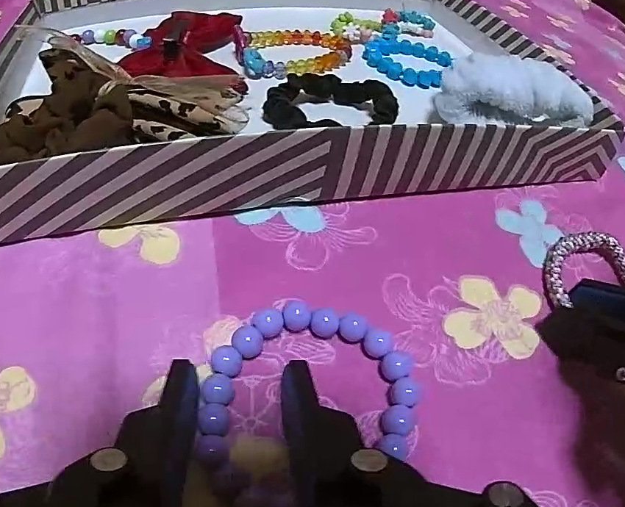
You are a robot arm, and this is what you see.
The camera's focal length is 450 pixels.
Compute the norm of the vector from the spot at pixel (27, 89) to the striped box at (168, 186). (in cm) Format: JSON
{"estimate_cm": 15.4}
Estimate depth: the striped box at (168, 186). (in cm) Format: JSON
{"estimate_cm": 15.0}
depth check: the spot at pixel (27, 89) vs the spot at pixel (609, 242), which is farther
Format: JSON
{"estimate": "spot at pixel (27, 89)"}
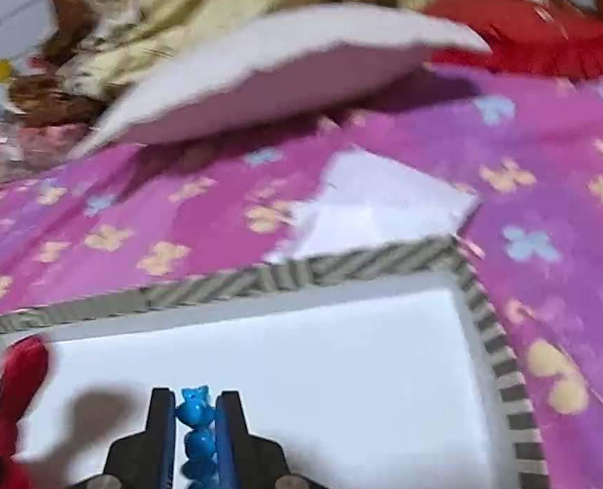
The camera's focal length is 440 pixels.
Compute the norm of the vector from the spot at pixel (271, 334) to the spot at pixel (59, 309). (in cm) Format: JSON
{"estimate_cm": 14.4}
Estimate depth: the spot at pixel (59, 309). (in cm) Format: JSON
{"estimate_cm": 25.2}
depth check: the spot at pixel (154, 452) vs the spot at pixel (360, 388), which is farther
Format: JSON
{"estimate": "spot at pixel (360, 388)"}
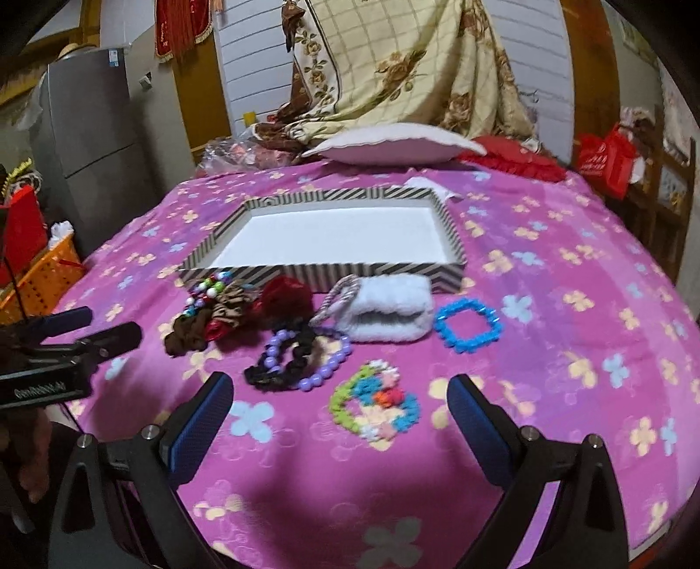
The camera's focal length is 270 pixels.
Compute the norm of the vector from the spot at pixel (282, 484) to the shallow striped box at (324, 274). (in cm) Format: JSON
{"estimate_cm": 18.3}
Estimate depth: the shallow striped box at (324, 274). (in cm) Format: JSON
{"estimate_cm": 25.1}
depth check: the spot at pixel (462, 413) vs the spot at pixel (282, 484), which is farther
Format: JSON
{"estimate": "spot at pixel (282, 484)"}
